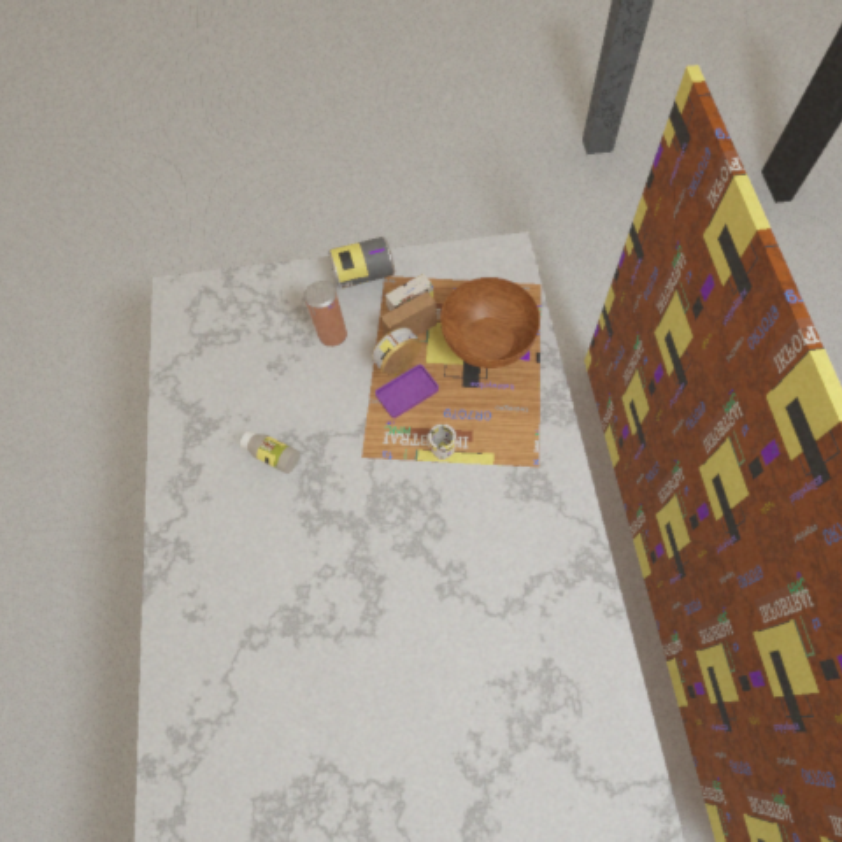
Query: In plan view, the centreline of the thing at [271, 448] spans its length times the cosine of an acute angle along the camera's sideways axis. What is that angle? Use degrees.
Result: 28
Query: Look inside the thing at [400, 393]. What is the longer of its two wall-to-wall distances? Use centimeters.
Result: 9.5
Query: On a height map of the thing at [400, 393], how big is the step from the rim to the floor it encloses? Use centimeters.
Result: 1.1
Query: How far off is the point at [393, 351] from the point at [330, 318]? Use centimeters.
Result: 12.4
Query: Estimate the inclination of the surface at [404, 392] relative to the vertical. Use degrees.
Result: 90
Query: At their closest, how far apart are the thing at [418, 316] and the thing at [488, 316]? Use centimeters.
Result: 1.5
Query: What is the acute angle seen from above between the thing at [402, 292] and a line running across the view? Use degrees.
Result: 34
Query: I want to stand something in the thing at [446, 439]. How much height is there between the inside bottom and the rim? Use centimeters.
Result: 4.5
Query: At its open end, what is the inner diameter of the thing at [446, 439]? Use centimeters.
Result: 3.6
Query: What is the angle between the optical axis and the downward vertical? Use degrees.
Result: 25
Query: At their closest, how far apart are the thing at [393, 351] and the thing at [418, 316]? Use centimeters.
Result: 1.0
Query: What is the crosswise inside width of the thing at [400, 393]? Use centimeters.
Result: 5.6
